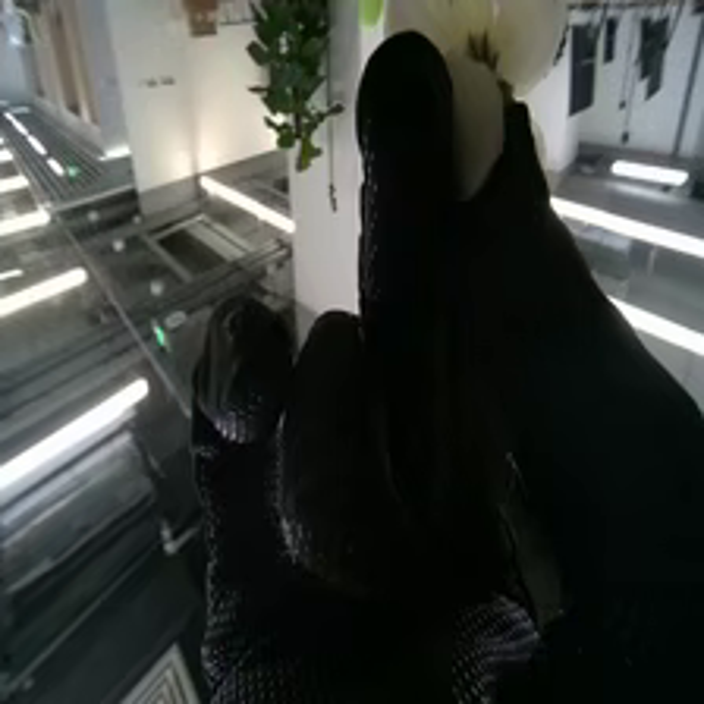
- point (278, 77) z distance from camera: 278 centimeters
